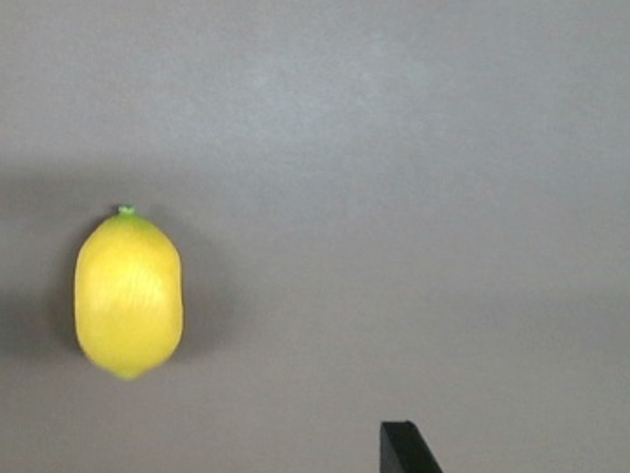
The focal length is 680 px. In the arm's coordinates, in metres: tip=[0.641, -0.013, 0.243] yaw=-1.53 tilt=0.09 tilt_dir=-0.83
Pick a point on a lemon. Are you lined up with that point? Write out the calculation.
Lemon: pixel (128, 262)
Going straight down, the gripper lands at: (177, 276)
Error right in the picture ≈ -0.026 m
Error up in the picture ≈ 0.010 m
Picture right, in the arm's axes = (cos(yaw), sin(yaw)) = (cos(-1.53), sin(-1.53)) = (0.041, -0.999)
Picture up, in the arm's axes = (-sin(yaw), cos(yaw)) = (0.999, 0.041)
Move = error right · picture right + error up · picture up = -0.026 · (0.041, -0.999) + 0.010 · (0.999, 0.041) = (0.009, 0.026) m
New position = tip + move = (0.641, -0.013) + (0.009, 0.026) = (0.650, 0.013) m
Distance to move = √(0.009² + 0.026²) = 0.028 m
Lined up (within 0.02 m)? 0.028 ≥ 0.02, so no
